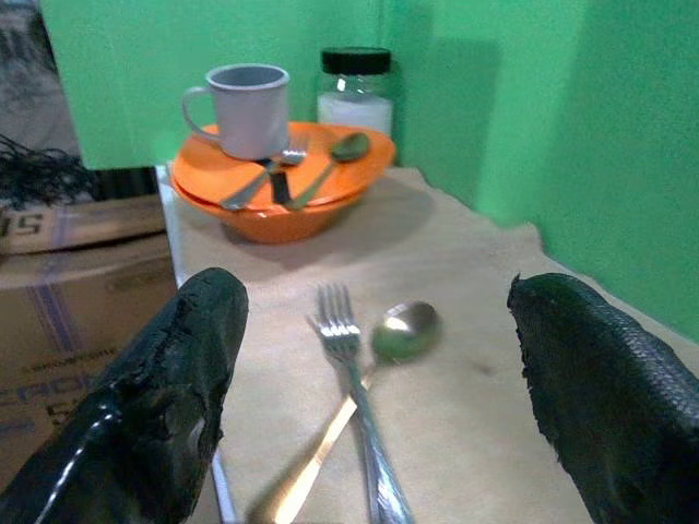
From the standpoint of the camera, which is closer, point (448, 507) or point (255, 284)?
point (448, 507)

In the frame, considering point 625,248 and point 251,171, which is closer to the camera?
point 625,248

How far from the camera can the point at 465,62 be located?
46.3cm

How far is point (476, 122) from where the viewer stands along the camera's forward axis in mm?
462

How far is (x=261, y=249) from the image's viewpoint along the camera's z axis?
1.352 ft

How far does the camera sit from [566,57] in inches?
14.15

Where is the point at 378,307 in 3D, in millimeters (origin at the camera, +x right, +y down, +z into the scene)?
(21, 38, 337)

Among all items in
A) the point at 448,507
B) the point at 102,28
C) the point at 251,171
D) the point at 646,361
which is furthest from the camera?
the point at 102,28

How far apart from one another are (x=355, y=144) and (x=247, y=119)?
0.366 feet

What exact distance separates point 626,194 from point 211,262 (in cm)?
34.1

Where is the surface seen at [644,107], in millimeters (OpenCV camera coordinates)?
(208, -106, 310)

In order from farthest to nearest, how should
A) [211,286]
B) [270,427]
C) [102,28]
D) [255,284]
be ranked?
1. [102,28]
2. [255,284]
3. [270,427]
4. [211,286]

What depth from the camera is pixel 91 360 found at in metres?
0.748

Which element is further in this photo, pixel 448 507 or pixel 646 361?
pixel 448 507

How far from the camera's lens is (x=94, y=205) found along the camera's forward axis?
910 mm

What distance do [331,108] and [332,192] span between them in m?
0.242

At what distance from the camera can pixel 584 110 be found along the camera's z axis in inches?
13.85

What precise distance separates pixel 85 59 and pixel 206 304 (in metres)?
0.623

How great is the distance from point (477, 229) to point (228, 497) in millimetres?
343

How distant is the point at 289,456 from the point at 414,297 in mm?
163

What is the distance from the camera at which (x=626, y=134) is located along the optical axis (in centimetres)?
32.5

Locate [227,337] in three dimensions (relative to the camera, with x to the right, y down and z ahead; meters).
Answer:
(-0.024, 0.016, 0.086)

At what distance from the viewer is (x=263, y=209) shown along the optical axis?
13.93 inches
